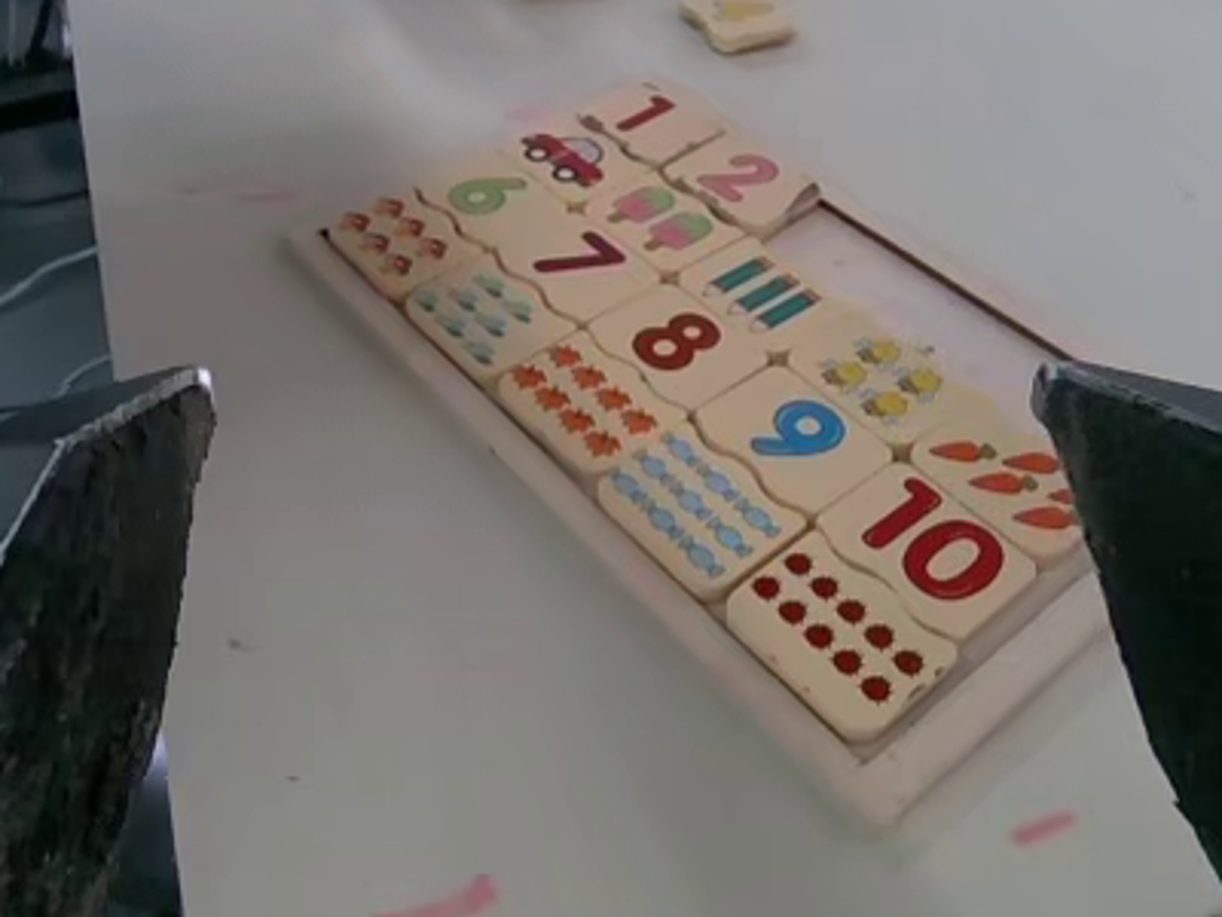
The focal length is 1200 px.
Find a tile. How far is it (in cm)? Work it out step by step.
Position in the image: (826, 625)
Edges: (762, 566), (909, 704)
Span in pixels = √((909 − 762)² + (704 − 566)²) = 202 px
Actual span ≈ 3.6 cm
Distance = focal length × actual span ÷ span in pixels = 1200 × 3.6 ÷ 202 = 21.4 cm
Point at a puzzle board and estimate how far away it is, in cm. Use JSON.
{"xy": [759, 398], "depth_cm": 26.1}
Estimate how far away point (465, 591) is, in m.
0.232
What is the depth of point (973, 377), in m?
0.267
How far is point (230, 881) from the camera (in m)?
0.192
